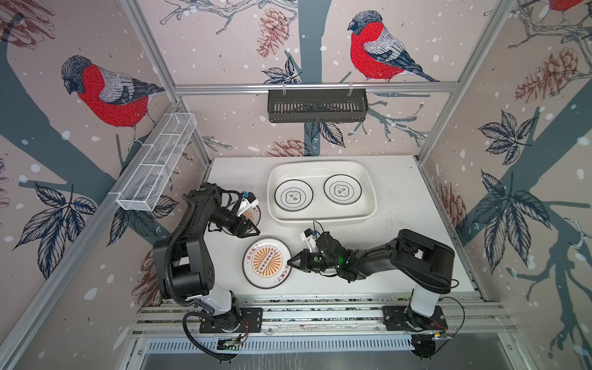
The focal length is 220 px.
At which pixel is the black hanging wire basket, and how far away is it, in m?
(301, 105), 1.081 m
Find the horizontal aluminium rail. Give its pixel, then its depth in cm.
(135, 86), 77.0 cm
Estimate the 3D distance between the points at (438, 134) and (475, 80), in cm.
28.5
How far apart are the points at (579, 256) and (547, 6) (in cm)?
65.4
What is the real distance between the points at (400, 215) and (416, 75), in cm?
60.1
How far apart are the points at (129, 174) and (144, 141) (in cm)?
15.7
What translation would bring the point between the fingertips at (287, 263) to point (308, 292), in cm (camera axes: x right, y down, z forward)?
7.5, 10.4, -0.8
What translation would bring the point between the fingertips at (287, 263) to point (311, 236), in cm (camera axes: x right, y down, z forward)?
8.6, -9.7, -0.4
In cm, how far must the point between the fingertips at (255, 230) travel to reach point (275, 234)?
14.7
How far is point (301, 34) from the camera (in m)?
0.828
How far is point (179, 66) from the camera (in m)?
0.900
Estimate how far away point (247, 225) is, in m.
0.749
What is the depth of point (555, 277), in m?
0.592
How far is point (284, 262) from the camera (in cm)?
82.6
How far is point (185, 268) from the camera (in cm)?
46.5
